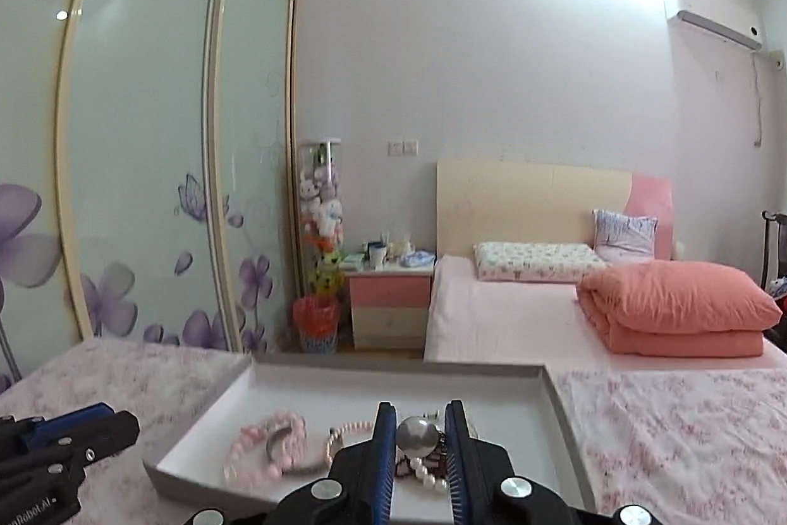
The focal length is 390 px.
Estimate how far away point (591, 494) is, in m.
0.217
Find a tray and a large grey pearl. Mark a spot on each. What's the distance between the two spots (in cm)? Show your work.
Tray: at (511, 403), depth ≈ 37.9 cm
Large grey pearl: at (416, 437), depth ≈ 11.7 cm
Difference in the image plane ≈ 10.5 cm
Depth difference = 37.9 - 11.7 = 26.2 cm
Straight-line distance = √(difference in the image plane² + depth difference²) = √(10.5² + 26.2²) = 28.2 cm
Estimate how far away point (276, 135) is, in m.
1.955
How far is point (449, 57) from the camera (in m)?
1.938
